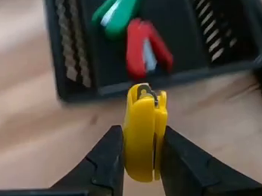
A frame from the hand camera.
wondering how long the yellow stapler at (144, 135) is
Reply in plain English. 3.7 cm, roughly.
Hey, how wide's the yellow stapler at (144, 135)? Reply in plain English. Probably around 1.6 cm.
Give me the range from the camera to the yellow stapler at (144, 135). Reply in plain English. 9.3 cm, roughly.
